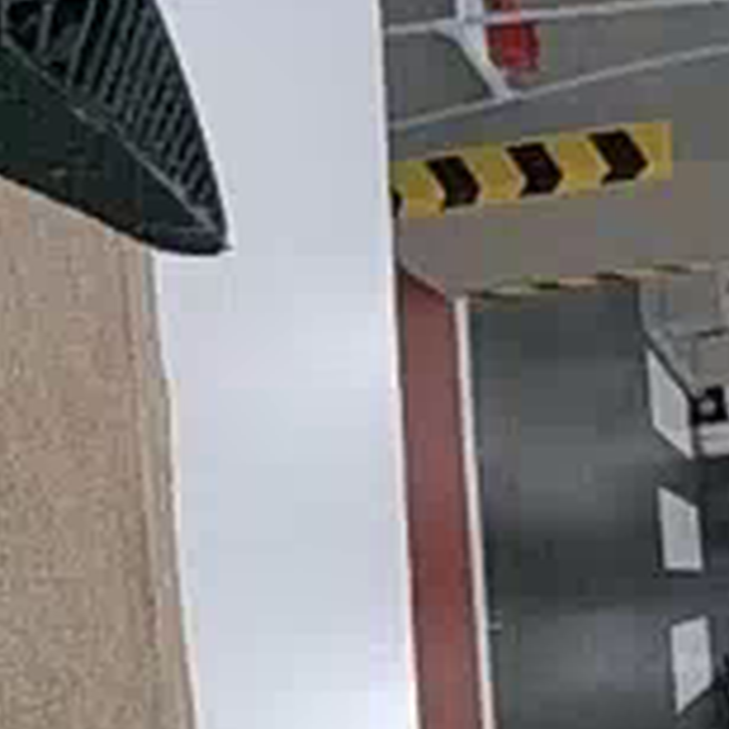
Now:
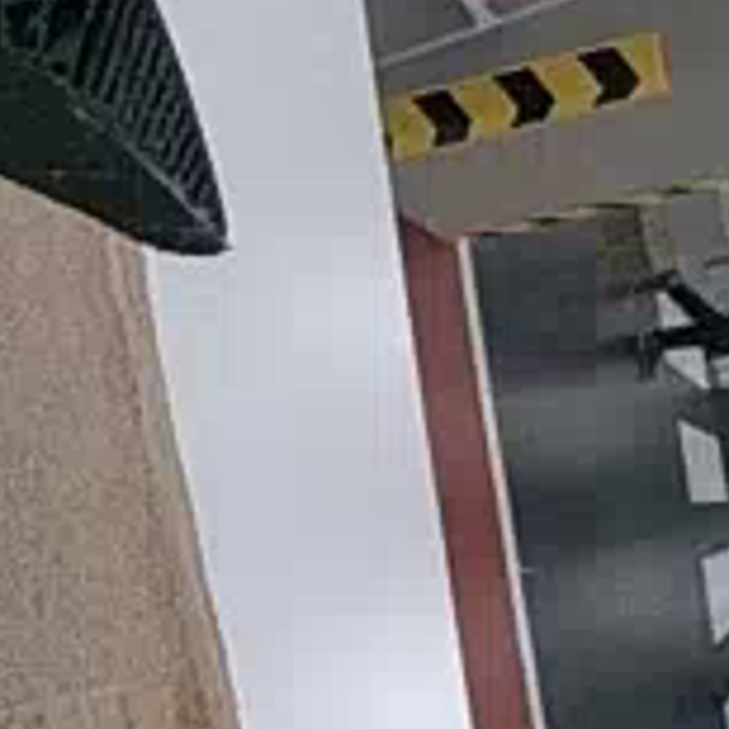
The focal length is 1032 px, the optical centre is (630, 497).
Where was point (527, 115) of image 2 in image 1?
[535, 187]
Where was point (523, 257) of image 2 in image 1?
[519, 318]
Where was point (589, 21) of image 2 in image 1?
[605, 103]
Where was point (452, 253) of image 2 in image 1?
[449, 309]
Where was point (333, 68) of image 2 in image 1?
[349, 180]
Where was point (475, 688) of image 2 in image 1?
out of view
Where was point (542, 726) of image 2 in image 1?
out of view
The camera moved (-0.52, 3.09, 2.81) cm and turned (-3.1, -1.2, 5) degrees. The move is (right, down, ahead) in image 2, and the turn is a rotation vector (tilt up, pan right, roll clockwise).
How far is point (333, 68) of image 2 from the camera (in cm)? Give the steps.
In image 1: (349, 180)
Lens distortion: small
Without the rotation = (349, 180) rotated by (3.1, 1.2, -5) degrees = (338, 145)
Parallax in y = 145 - 68 = 77 px
Pixels from centre = 145 - 497 = -352 px
Depth = (focal length * move down - pixels from centre * move ahead) / parallax = (1032 * 3.09 - (-352) * 2.81) / 77 = (3188.88 - (-989.12)) / 77 = 4178 / 77 = 54.3 cm
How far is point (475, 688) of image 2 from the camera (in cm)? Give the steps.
In image 1: out of view, so can't triangulate
Estimated depth ≈ 280.9 cm
